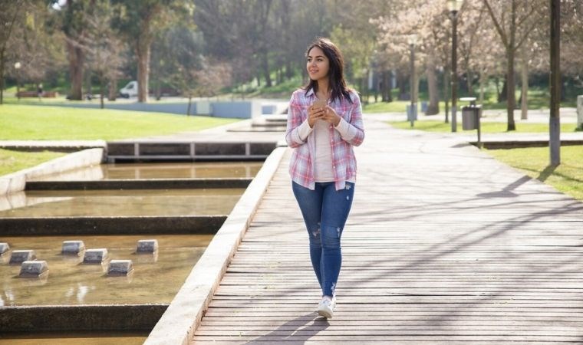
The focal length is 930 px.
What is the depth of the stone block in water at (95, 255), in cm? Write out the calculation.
Edge pixels: (83, 256), (107, 255)
True span ≈ 30.1 cm
Span in the image = √((107 − 83)² + (256 − 255)²) = 24 px
Distance = focal length × true span / span in the image = 930 × 30.1 / 24 = 1166.4 cm
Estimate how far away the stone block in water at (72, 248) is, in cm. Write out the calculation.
Edge pixels: (61, 247), (84, 247)
True span ≈ 30.9 cm
Span in the image = 84 − 61 = 23 px
Distance = focal length × true span / span in the image = 930 × 30.9 / 23 = 1249.4 cm
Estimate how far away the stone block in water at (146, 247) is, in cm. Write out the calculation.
Edge pixels: (136, 246), (158, 246)
True span ≈ 29.2 cm
Span in the image = 158 − 136 = 22 px
Distance = focal length × true span / span in the image = 930 × 29.2 / 22 = 1234.4 cm
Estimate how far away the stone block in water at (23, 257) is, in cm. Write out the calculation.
Edge pixels: (9, 257), (35, 256)
True span ≈ 33.2 cm
Span in the image = √((35 − 9)² + (257 − 256)²) = 26 px
Distance = focal length × true span / span in the image = 930 × 33.2 / 26 = 1187.5 cm
